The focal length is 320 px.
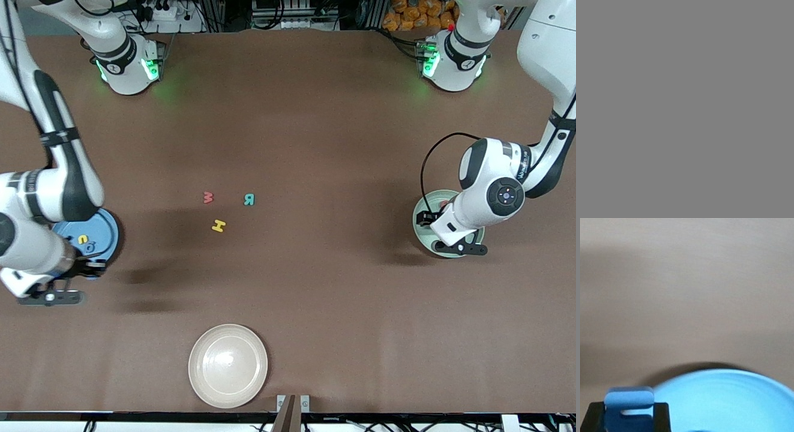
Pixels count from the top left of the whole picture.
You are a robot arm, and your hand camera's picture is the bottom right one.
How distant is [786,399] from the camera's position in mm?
296

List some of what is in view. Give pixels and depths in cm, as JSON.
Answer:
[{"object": "blue letter", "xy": [629, 420], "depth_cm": 14.8}, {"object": "blue plate", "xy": [773, 424], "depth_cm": 31.0}]

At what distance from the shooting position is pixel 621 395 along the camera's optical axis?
14.8 centimetres

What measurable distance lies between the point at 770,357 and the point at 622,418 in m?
0.186

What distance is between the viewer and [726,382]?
0.943 feet

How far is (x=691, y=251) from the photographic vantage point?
0.267m

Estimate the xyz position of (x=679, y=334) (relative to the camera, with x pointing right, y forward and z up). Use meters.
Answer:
(-0.007, 0.281, -0.008)

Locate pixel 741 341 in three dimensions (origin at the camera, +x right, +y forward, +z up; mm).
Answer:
(48, 293, -14)

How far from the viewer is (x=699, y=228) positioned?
0.866ft

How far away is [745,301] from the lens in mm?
286

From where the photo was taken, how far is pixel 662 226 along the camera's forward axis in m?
0.258

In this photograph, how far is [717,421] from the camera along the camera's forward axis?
0.300 meters

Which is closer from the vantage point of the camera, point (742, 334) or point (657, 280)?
point (657, 280)

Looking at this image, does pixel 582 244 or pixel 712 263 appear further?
pixel 712 263

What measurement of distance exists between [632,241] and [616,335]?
0.080 metres

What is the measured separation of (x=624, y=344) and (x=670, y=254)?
0.278ft

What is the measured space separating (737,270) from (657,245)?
0.072 meters

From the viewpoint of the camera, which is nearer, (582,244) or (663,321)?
(582,244)
